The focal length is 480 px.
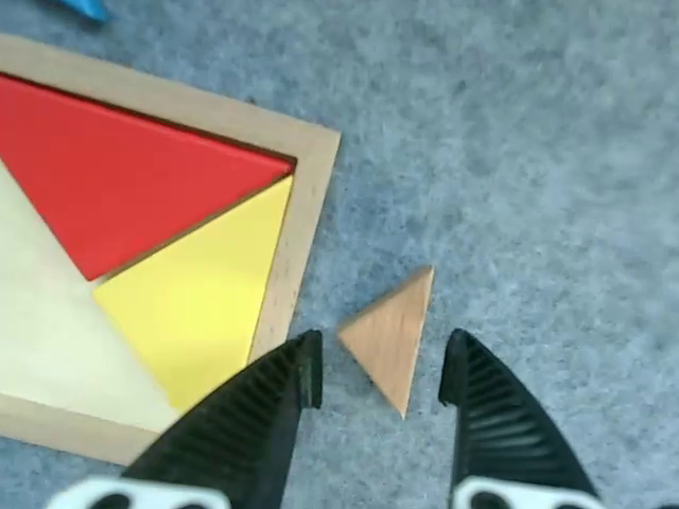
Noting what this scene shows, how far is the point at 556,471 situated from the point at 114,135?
0.418 feet

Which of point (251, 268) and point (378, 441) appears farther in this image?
point (378, 441)

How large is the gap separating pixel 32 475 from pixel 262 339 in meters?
0.103

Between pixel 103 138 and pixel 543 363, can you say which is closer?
pixel 103 138

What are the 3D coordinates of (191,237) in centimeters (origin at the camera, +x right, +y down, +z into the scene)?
(-4.5, -0.5, 13.4)

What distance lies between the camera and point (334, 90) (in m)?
0.133

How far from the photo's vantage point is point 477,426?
0.290ft

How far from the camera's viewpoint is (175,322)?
5.53 inches

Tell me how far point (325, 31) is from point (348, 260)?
0.064 metres

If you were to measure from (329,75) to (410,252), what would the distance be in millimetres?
56

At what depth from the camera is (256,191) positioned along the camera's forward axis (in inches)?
5.18

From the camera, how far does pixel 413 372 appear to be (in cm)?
14.4

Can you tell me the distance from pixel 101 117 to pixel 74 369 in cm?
8.1

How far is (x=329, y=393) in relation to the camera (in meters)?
0.156

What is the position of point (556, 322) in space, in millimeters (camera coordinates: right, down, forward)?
(63, 21, 148)

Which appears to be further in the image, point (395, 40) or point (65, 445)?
point (65, 445)

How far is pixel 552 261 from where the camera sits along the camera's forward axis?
14.3cm

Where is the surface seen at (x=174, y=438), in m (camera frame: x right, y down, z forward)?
(-0.031, 0.032, 0.084)

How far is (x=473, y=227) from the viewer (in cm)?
14.1

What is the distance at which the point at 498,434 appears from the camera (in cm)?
8.7

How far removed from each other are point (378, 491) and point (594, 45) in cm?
15.3
